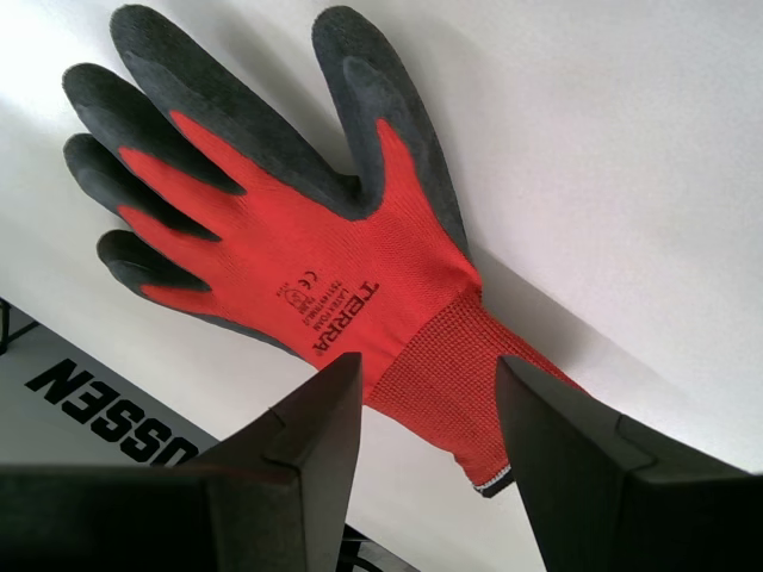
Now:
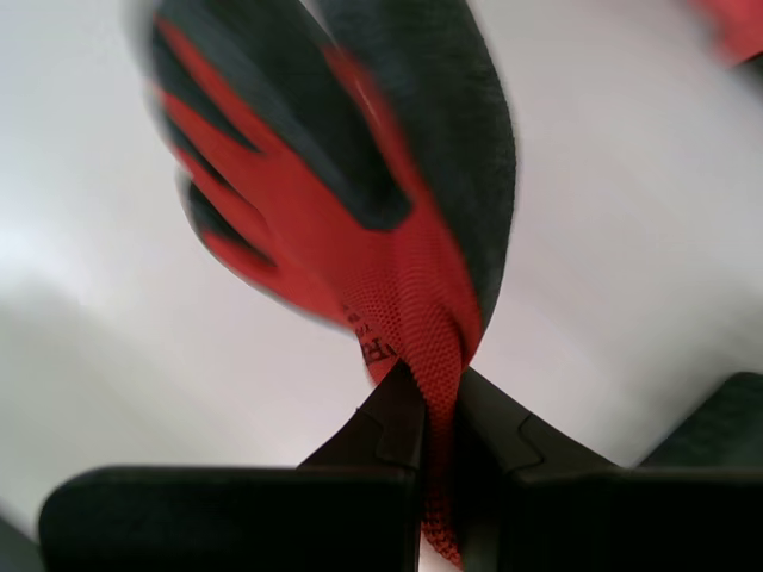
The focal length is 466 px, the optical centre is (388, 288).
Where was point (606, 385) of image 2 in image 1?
out of view
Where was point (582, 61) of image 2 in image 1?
out of view
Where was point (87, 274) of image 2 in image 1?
[72, 47]
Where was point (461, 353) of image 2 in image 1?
on the gripper
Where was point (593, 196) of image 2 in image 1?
out of view
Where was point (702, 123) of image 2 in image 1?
out of view
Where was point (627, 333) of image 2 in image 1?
out of view
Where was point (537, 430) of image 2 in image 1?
on the gripper
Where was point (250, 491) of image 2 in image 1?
on the gripper
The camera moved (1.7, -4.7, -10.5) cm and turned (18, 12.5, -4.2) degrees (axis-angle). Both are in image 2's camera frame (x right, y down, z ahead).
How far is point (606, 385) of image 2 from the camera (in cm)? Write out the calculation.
Same point in image 1: out of view, so can't triangulate
Estimated depth ≈ 30.4 cm
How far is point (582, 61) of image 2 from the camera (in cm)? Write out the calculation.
Same point in image 1: out of view, so can't triangulate
Estimated depth ≈ 29.2 cm
